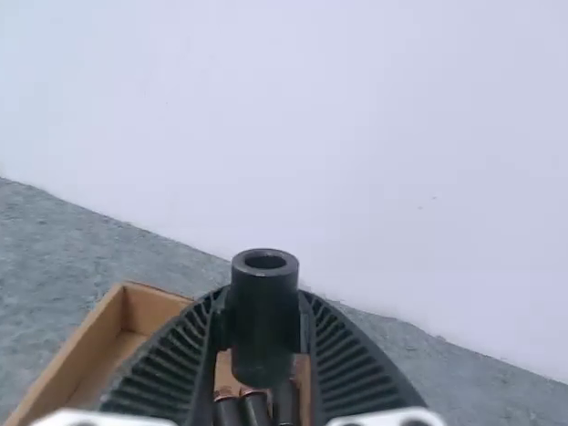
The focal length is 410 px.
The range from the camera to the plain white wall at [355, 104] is 367 mm.
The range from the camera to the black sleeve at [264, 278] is 107 mm.
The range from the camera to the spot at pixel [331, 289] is 441 mm.
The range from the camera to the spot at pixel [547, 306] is 415 mm.
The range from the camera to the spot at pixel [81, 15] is 372 mm.
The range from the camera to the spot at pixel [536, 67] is 333 mm.
